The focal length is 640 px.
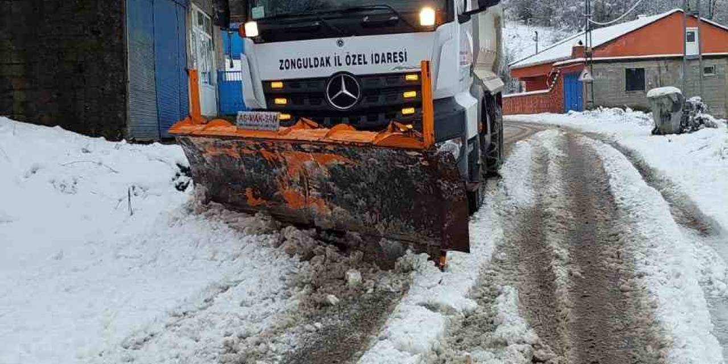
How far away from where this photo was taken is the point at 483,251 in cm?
543

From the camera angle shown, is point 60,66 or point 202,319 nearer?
point 202,319

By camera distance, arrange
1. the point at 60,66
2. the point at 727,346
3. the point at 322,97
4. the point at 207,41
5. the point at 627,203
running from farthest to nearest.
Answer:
the point at 207,41 > the point at 60,66 > the point at 627,203 > the point at 322,97 > the point at 727,346

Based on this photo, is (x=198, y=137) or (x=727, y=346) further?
(x=198, y=137)

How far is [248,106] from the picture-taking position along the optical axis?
648 cm

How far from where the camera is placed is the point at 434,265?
490cm

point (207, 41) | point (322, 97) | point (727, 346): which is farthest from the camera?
point (207, 41)

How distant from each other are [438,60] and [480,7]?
97cm

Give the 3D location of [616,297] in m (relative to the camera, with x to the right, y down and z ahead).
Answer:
(1.72, 0.79, 4.39)

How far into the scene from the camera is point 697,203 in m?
6.75

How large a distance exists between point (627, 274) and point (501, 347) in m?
1.63

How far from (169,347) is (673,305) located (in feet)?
10.2

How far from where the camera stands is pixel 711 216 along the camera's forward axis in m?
6.12

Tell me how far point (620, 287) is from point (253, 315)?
2.57 meters

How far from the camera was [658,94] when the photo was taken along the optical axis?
14.6m

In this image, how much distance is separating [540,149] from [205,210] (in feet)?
25.9

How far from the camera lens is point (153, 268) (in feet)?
16.8

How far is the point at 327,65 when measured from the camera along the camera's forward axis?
5.77 meters

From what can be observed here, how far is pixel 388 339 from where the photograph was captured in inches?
147

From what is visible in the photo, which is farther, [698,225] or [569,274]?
[698,225]

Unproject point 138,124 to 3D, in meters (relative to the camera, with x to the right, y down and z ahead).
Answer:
(-3.74, -0.96, 10.66)

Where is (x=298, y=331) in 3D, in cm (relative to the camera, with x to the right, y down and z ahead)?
(-41, 93, 400)

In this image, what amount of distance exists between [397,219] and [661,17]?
36.6 metres
